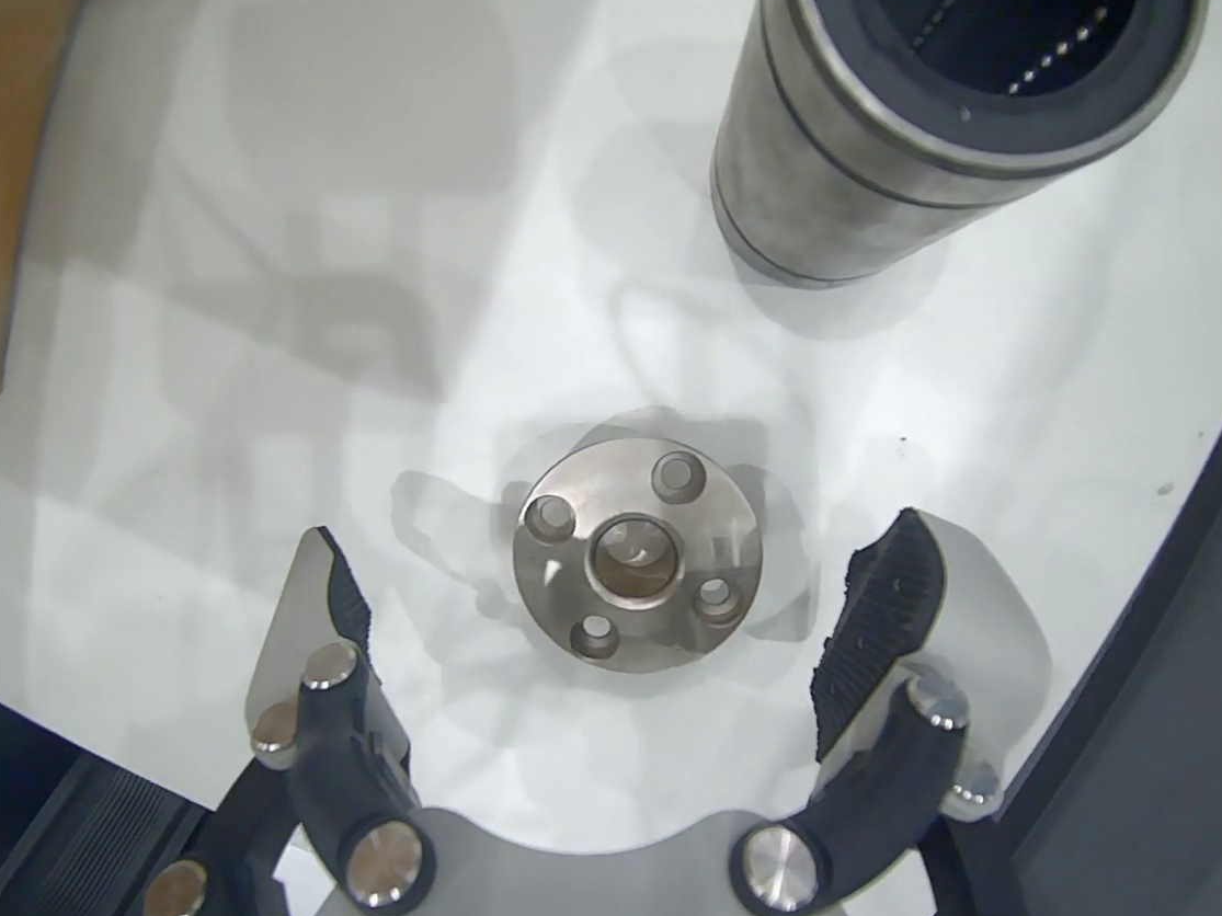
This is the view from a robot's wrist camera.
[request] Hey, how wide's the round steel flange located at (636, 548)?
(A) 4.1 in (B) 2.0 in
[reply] B
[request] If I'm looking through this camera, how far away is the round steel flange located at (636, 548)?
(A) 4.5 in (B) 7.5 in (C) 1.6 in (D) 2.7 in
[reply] A
